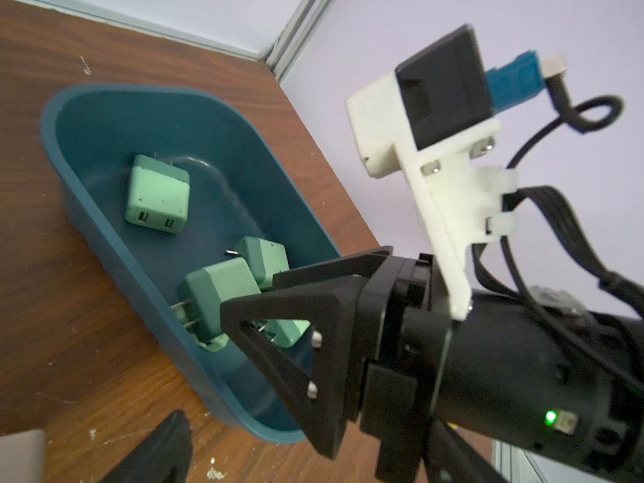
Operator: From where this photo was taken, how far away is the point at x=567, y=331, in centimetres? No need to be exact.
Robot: 10 centimetres
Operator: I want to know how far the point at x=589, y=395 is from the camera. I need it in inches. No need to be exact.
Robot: 4 inches
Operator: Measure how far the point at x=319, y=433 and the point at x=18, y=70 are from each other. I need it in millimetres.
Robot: 318 millimetres
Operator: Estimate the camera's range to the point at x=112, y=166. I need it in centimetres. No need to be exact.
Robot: 20 centimetres
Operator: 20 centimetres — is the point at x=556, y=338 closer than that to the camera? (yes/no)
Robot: Yes
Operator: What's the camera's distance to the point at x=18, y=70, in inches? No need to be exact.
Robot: 8 inches
